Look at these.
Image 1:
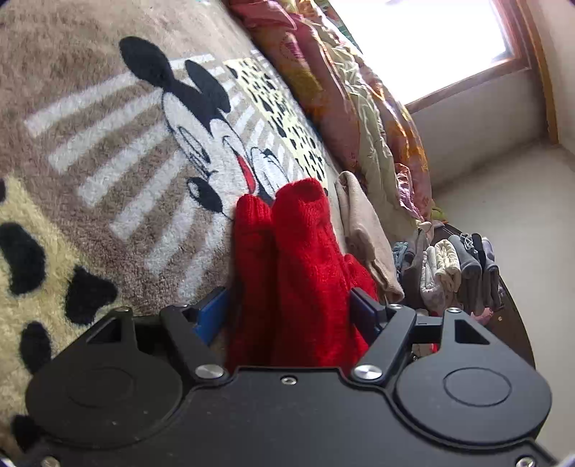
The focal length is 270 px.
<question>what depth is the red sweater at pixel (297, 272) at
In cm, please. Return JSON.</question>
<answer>{"value_cm": 14.1}</answer>
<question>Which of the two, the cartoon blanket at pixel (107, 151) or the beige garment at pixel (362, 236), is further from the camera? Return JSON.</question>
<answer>{"value": "beige garment"}</answer>
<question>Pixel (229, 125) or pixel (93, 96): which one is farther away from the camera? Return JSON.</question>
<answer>{"value": "pixel (229, 125)"}</answer>
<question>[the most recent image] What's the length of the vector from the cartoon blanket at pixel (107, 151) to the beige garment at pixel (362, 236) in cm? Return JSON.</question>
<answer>{"value_cm": 43.4}</answer>
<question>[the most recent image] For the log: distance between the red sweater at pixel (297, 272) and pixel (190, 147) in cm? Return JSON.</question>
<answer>{"value_cm": 12.0}</answer>
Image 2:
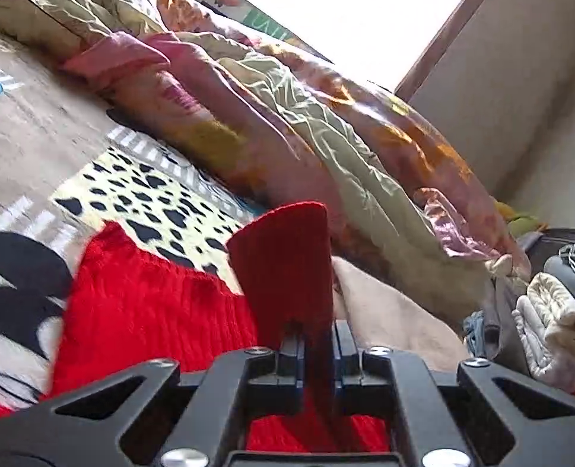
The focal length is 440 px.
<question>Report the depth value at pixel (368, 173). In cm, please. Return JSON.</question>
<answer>{"value_cm": 89.5}</answer>
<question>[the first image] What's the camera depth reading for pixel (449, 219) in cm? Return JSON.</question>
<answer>{"value_cm": 179.0}</answer>
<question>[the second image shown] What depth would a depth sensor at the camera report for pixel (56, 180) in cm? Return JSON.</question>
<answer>{"value_cm": 40.4}</answer>
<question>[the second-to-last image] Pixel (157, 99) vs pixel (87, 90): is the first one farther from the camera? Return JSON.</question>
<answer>{"value": true}</answer>
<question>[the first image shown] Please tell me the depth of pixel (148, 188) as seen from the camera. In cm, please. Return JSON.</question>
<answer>{"value_cm": 13.1}</answer>
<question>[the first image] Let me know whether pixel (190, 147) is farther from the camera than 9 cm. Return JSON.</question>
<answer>{"value": true}</answer>
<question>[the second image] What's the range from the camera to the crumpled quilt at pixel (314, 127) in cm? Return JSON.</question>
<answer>{"value_cm": 89.4}</answer>
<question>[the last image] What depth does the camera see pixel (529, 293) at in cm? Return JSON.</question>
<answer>{"value_cm": 68.7}</answer>
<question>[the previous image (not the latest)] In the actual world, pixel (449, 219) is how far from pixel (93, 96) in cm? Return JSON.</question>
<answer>{"value_cm": 214.5}</answer>
